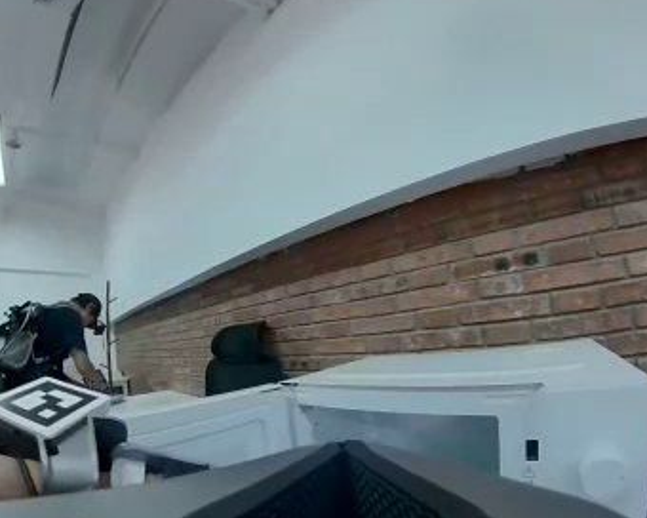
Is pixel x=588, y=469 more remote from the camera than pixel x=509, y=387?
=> nope
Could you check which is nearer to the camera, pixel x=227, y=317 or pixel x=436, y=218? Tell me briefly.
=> Checking pixel x=227, y=317 against pixel x=436, y=218, the one with less depth is pixel x=436, y=218.
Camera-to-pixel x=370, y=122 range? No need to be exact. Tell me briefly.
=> Pixel x=370, y=122 is at a depth of 84cm.
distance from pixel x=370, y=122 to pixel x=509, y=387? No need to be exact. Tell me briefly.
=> Straight-line distance, pixel x=370, y=122 to pixel x=509, y=387: 82cm.
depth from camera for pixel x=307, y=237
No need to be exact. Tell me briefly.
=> Pixel x=307, y=237 lies at roughly 107cm from the camera.
